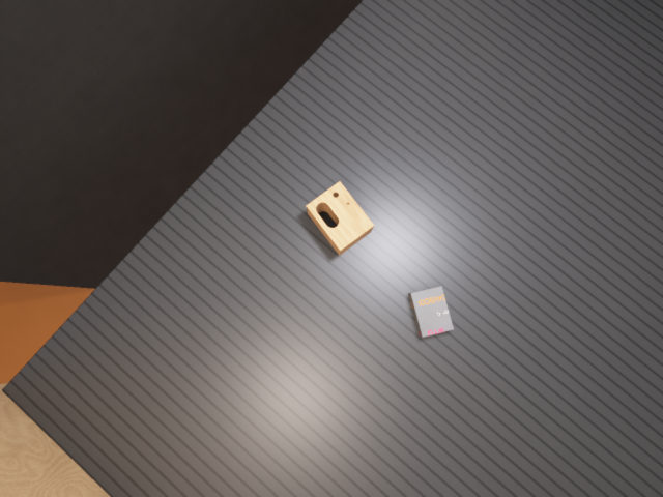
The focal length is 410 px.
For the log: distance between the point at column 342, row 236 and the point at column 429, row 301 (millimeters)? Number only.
160
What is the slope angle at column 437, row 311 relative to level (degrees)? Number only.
0
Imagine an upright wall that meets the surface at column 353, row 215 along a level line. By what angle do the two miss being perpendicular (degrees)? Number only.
0
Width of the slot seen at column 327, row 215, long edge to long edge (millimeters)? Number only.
19
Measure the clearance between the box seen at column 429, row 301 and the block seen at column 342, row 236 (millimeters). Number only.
108
